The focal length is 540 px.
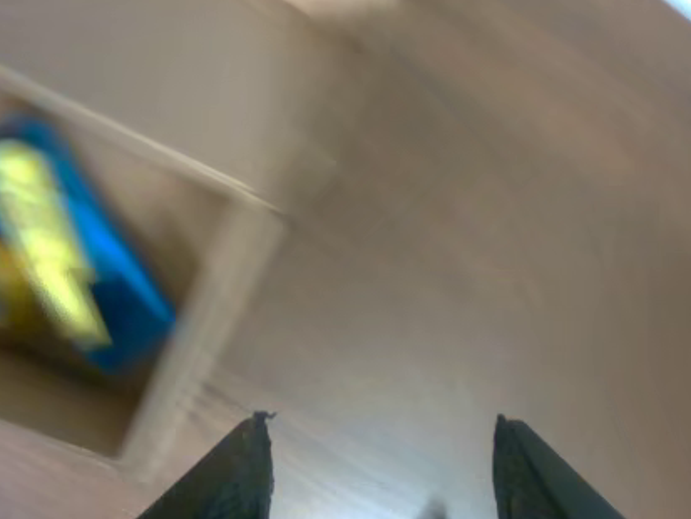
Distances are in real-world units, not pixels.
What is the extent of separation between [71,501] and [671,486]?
405mm

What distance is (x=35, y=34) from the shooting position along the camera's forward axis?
0.814 feet

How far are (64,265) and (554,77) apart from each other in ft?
1.096

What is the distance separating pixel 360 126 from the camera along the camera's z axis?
355mm

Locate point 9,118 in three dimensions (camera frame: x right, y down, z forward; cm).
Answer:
(-19.9, -8.4, 33.3)

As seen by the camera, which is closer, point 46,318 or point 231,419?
point 46,318

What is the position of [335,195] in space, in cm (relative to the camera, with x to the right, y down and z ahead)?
(-0.6, -4.2, 35.4)

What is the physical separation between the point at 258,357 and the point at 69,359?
0.108 m

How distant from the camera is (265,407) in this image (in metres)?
0.350

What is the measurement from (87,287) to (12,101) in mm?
124

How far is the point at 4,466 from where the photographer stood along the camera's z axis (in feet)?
1.100

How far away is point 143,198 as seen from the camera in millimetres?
341

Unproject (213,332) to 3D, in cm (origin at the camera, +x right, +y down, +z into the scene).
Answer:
(-8.2, 4.5, 34.7)

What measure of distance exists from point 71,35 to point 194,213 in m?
0.121

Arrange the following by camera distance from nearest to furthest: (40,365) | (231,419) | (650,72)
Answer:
1. (40,365)
2. (231,419)
3. (650,72)

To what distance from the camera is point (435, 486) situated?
0.363 meters

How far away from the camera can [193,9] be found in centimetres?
28.6

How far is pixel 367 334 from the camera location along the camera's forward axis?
357 mm

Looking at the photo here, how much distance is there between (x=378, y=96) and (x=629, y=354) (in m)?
0.254

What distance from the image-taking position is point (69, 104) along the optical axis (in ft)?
0.787

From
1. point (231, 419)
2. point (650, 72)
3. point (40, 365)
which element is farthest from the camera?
point (650, 72)
